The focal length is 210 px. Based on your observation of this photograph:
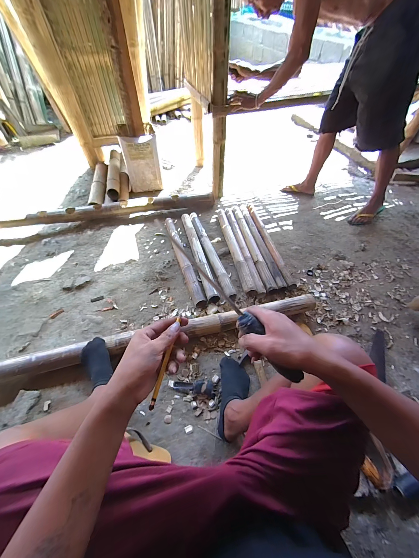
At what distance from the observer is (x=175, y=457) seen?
1.980 ft

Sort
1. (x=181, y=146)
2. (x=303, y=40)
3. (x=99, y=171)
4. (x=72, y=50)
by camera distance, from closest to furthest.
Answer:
(x=303, y=40) → (x=72, y=50) → (x=99, y=171) → (x=181, y=146)

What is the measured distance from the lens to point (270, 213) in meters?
1.356

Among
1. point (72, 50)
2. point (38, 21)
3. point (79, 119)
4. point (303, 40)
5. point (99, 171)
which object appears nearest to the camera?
point (303, 40)

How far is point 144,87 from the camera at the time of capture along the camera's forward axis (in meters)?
1.394

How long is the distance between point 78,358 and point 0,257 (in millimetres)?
927

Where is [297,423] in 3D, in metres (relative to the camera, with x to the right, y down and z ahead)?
(0.147, 0.243, 0.354)

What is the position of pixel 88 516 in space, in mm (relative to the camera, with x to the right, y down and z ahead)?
(-130, 254, 226)

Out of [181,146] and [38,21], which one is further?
[181,146]

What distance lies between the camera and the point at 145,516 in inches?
12.04

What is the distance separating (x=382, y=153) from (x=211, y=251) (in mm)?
1011

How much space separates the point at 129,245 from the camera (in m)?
1.189

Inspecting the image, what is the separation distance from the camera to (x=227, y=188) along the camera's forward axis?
157.0 cm

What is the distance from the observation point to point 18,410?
0.678 m

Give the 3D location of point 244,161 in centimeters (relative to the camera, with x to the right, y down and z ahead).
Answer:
(35.1, -117.8, 212.1)

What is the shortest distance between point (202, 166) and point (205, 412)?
1.721 meters

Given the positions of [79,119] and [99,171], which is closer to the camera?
[79,119]

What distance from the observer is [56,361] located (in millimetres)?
718

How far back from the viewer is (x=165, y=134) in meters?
2.322

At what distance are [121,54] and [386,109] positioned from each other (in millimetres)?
1299

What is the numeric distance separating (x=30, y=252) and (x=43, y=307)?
1.446 feet

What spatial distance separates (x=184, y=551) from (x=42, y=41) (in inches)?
74.18
